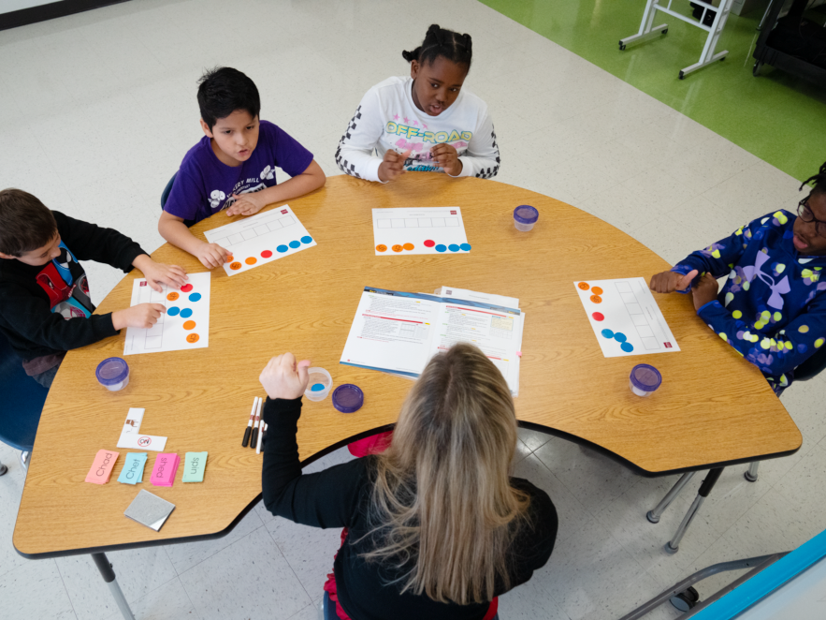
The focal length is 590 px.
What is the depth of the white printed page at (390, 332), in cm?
154.8
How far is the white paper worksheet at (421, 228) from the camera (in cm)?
181.5
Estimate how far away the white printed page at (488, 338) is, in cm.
156.5
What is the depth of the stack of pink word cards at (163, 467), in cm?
125.8
